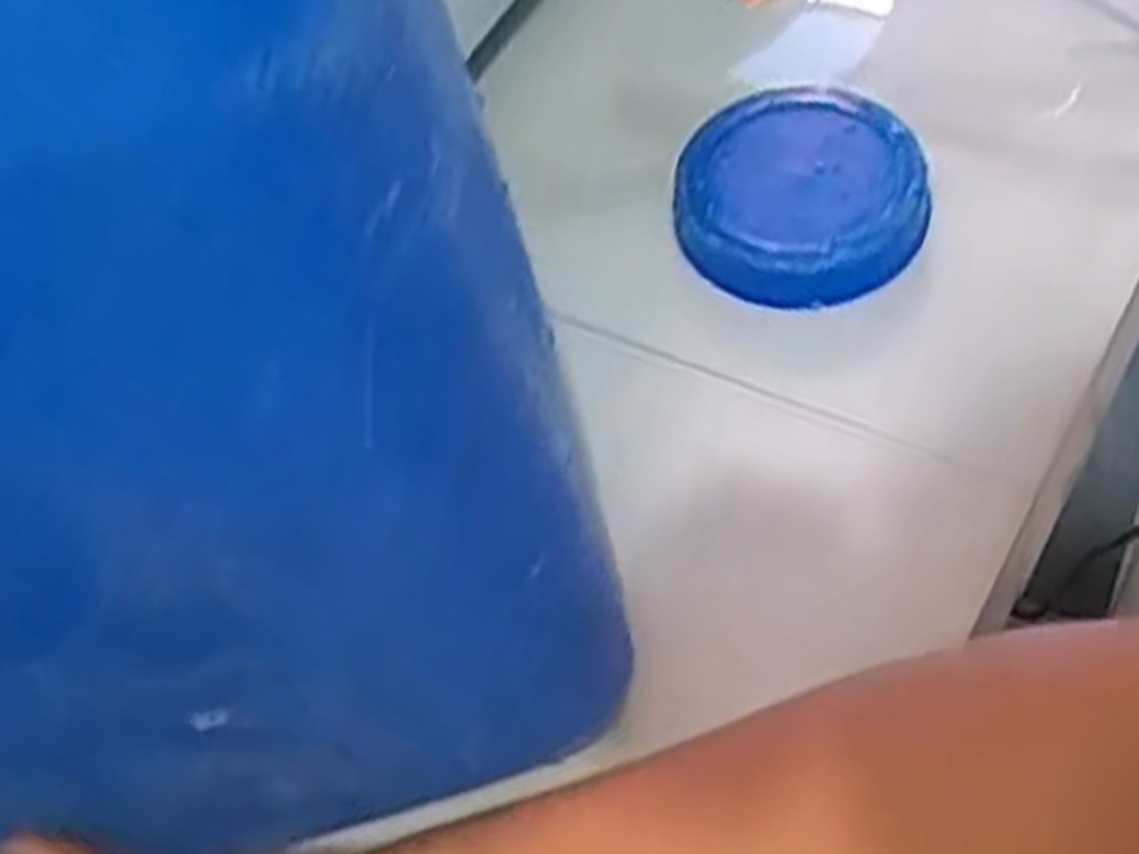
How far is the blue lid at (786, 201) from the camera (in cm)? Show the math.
Edge pixels: (672, 201), (932, 201)
True size ≈ 12.4 cm
Size in pixels = 932 - 672 = 260 px
Focal length ≈ 1410 px
Depth = focal length × true size / size in pixels = 1410 × 12.4 / 260 = 67.2 cm
